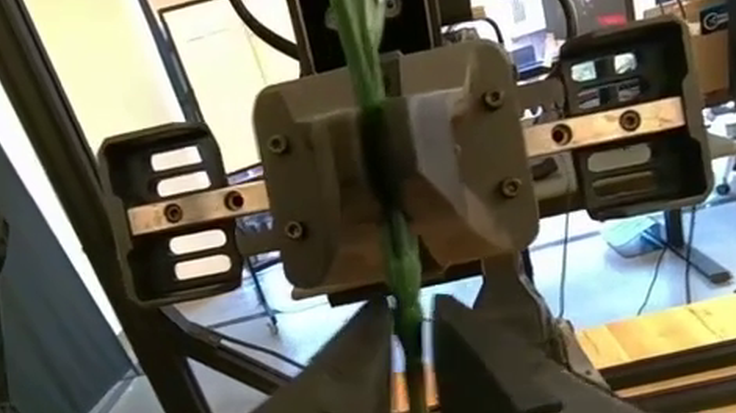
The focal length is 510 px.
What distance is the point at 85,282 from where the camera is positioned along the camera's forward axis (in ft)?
8.983

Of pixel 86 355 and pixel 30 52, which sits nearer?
pixel 30 52

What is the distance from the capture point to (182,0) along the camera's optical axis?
2940 millimetres

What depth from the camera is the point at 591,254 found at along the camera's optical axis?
270.0 centimetres

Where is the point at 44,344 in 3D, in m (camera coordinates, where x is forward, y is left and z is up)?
(2.394, 1.555, -0.668)

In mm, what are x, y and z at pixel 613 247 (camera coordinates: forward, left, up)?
(2703, -1318, -226)

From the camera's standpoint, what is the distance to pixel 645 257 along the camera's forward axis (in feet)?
8.202

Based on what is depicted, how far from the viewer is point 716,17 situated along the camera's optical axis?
1.944m

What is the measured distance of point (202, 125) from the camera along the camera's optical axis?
167 millimetres

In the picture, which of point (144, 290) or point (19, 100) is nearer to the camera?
point (144, 290)

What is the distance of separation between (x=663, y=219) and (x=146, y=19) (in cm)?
310.8

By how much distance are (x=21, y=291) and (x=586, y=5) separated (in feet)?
8.403

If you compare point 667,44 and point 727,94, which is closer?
point 667,44

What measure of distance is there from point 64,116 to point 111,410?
275.4 cm

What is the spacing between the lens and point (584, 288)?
239.0cm

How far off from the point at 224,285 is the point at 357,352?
0.341 feet

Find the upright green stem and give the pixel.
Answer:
(364, 64)

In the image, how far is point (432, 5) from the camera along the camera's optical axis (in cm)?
17.0
